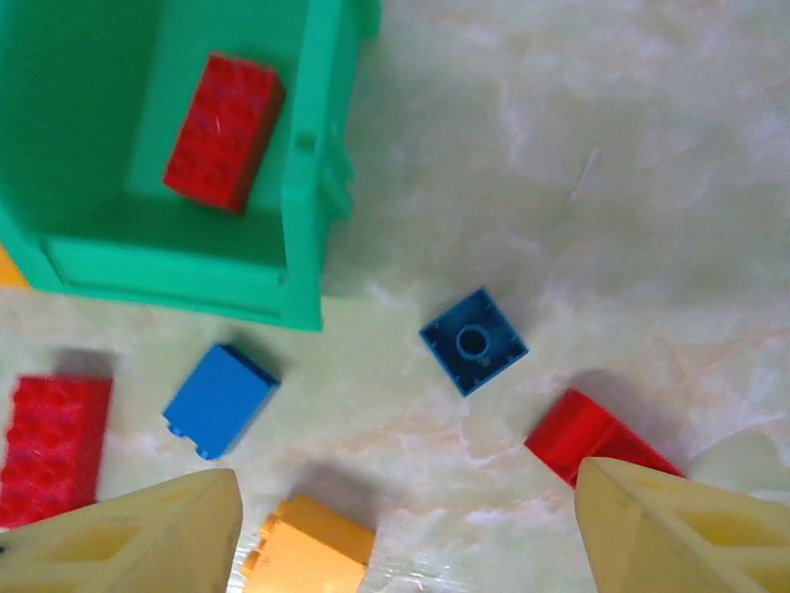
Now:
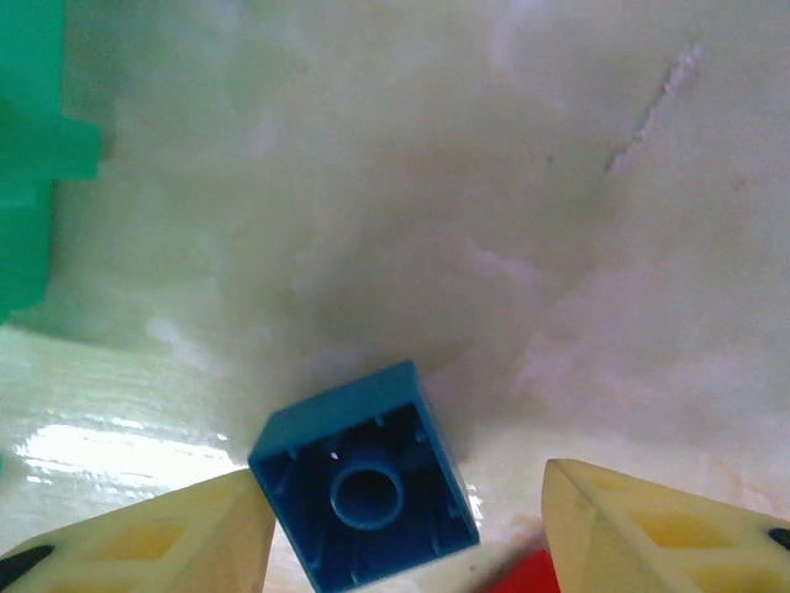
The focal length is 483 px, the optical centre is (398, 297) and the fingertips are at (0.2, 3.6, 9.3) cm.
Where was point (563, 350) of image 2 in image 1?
[562, 281]
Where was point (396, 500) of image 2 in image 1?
[486, 344]
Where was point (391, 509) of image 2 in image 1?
[484, 348]
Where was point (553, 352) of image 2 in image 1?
[558, 283]
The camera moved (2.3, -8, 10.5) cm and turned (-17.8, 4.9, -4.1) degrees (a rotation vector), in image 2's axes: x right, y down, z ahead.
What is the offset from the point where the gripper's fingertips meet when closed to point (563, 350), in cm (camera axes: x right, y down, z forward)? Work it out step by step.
Same point in image 1: (562, 281)
Lens distortion: small
With the camera's turn undone = (562, 281) rotated by (17.8, -4.9, 4.1) degrees = (531, 138)
Disparity in y = 138 - 350 = -212 px
Pixels from centre = 138 - 297 = -159 px
Depth = (focal length * move down - pixels from centre * move ahead) / disparity = (483 * (-8) - (-159) * 10.5) / (-212) = (-3864 - (-1669.5)) / (-212) = -2194.5 / (-212) = 10.4 cm
Right of the camera = (x - centre x) * depth / focal length = (563 - 398) * 10.4 / 483 = 3.6 cm
Down from the camera = (y - centre y) * depth / focal length = (350 - 297) * 10.4 / 483 = 1.1 cm
From the fingertips = (right, down, depth) - fingertips = (3.6, 1.1, 10.4) - (0.2, 3.6, 9.3) = (3.4, -2.5, 1.1) cm
Between the fingers? no
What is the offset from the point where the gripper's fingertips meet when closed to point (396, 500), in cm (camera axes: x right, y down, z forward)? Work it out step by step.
Same point in image 1: (486, 344)
Lens distortion: small
With the camera's turn undone = (486, 344) rotated by (17.8, -4.9, 4.1) degrees = (447, 197)
Disparity in y = 197 - 500 = -303 px
Pixels from centre = 197 - 297 = -100 px
Depth = (focal length * move down - pixels from centre * move ahead) / disparity = (483 * (-8) - (-100) * 10.5) / (-303) = (-3864 - (-1050)) / (-303) = -2814 / (-303) = 9.3 cm
Right of the camera = (x - centre x) * depth / focal length = (396 - 398) * 9.3 / 483 = 0.0 cm
Down from the camera = (y - centre y) * depth / focal length = (500 - 297) * 9.3 / 483 = 3.9 cm
From the fingertips = (right, down, depth) - fingertips = (0.0, 3.9, 9.3) - (0.2, 3.6, 9.3) = (-0.2, 0.3, 0.0) cm
Between the fingers? yes
